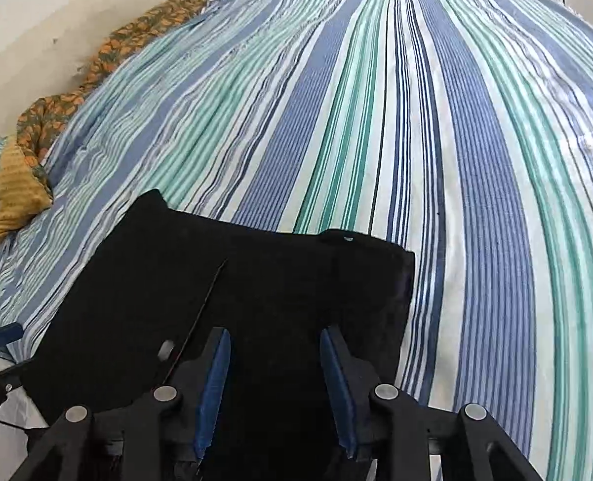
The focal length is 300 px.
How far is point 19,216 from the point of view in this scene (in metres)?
0.497

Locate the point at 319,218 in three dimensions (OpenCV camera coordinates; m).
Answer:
(0.019, -0.018, 0.252)

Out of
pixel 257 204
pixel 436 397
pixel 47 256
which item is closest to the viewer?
pixel 436 397

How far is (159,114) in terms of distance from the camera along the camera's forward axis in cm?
51.4

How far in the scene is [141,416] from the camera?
2.34 inches

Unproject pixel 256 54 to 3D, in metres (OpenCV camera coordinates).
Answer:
(-0.074, -0.380, 0.530)

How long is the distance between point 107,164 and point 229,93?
276mm

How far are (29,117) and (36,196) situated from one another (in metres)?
0.352

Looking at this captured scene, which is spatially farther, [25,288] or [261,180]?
[25,288]

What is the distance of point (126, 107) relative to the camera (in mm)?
626

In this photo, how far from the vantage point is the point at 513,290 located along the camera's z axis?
0.542 feet

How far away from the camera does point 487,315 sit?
162 millimetres

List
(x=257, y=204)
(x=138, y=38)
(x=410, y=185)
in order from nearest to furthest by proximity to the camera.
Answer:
(x=410, y=185)
(x=257, y=204)
(x=138, y=38)

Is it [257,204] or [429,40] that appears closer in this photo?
[257,204]

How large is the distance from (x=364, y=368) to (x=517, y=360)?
4.99 inches

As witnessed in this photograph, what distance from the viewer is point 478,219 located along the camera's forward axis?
0.203 metres

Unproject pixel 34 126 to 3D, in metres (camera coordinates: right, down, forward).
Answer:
(-0.751, -0.354, 0.591)

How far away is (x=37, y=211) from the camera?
1.660 feet

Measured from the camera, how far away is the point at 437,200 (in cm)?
22.4

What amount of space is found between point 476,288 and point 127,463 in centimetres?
20.4

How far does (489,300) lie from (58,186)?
0.832 metres

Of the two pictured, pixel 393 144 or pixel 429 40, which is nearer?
pixel 393 144

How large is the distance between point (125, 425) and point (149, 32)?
1345 mm
